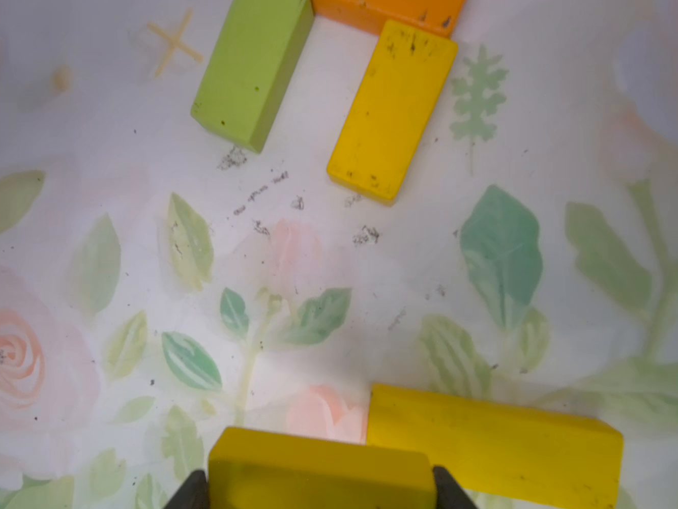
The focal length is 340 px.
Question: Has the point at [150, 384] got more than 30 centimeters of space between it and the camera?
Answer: no

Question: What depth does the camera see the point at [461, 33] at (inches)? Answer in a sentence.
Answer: Along the camera's viewing axis, the point at [461, 33] is 5.9 inches out.

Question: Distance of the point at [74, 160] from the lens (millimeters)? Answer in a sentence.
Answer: The distance from the camera to the point at [74, 160] is 166 millimeters.

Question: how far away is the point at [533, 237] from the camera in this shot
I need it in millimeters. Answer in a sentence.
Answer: The point at [533, 237] has a depth from the camera of 144 millimeters.

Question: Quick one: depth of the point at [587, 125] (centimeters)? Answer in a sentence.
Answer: The camera is separated from the point at [587, 125] by 14.3 centimeters.

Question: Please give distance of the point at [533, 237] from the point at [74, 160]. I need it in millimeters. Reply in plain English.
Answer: Straight-line distance, the point at [533, 237] to the point at [74, 160]: 214 millimeters.

